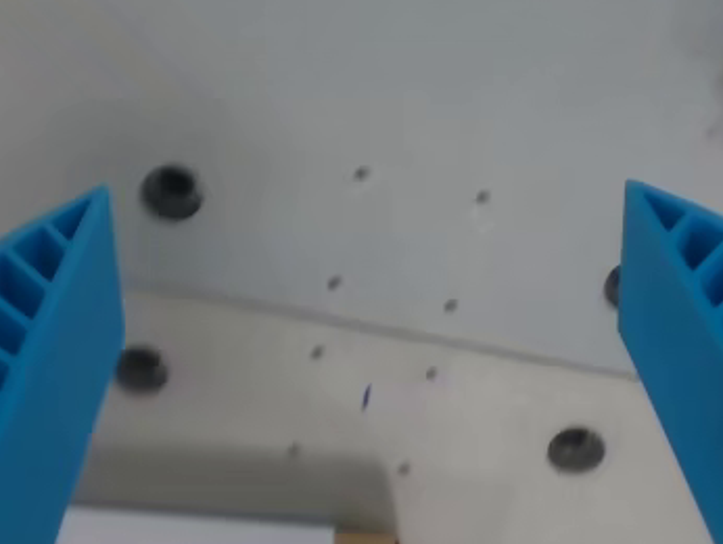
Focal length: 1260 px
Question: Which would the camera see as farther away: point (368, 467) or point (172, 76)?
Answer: point (368, 467)

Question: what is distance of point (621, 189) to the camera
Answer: 14.4 in

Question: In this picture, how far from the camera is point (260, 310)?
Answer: 15.1 in

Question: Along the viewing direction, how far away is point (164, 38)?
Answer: 13.6 in

